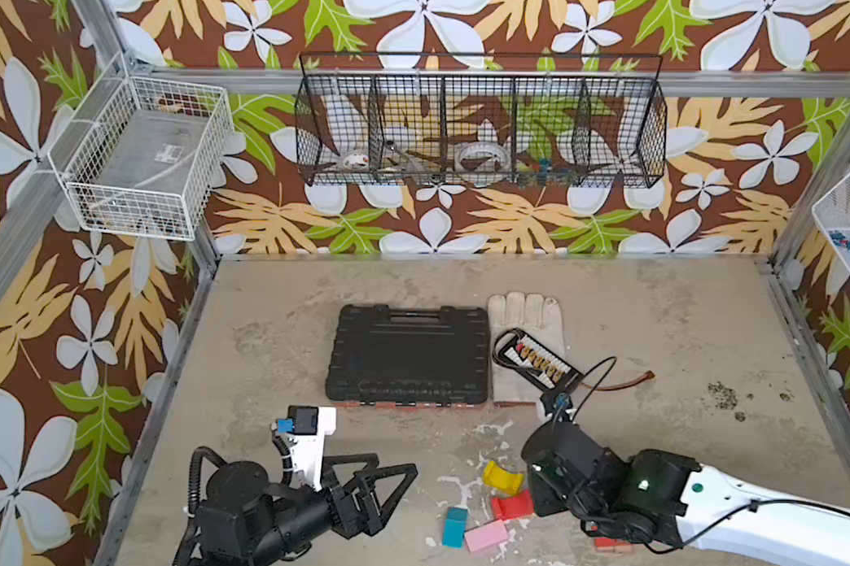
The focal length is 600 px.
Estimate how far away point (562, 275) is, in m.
1.214
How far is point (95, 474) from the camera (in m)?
0.888
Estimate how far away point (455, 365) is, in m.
1.024
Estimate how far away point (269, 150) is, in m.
1.066
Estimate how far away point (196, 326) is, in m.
1.135
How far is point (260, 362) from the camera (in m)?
1.073
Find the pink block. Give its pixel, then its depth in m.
(490, 534), 0.867 m
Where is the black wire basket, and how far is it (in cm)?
(375, 118), 98.0 cm
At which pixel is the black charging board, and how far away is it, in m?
(559, 378), 1.013 m
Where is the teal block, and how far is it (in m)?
(453, 535), 0.869 m
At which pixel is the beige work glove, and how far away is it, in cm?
(541, 315), 111.4 cm
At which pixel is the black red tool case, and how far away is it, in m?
(378, 356), 1.012 m
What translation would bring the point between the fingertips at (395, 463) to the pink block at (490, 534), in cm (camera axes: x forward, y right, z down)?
15.0, 12.1, 14.1
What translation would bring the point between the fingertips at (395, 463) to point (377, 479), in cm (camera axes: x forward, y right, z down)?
-8.2, -0.9, -0.3
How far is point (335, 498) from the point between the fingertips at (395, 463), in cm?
10.8
